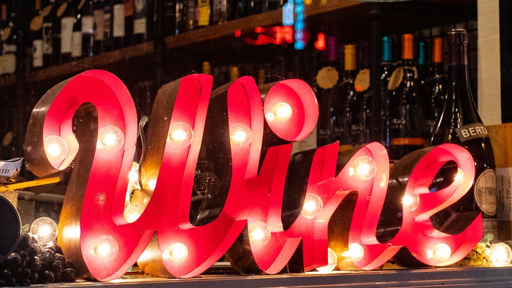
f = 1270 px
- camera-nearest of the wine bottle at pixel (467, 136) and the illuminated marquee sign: illuminated marquee sign
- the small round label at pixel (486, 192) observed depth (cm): 166
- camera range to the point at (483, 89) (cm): 183
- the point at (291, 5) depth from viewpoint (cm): 172
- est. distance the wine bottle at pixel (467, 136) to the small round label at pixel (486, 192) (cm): 9
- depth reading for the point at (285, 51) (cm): 167
